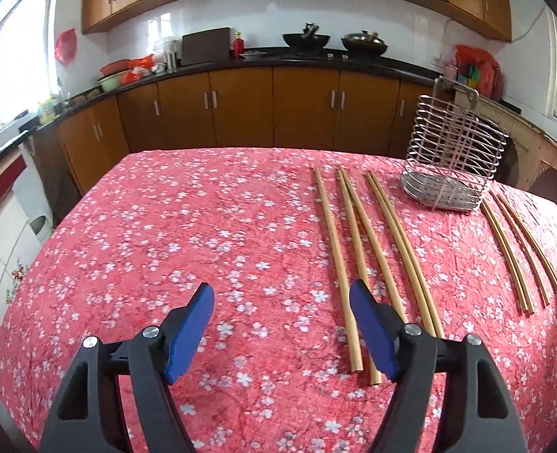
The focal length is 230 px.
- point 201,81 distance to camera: 113.0 cm
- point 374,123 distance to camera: 123.3 cm
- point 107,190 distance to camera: 29.1 cm
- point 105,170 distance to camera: 123.0 cm
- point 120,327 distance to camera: 14.3 cm
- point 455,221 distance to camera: 23.7 cm
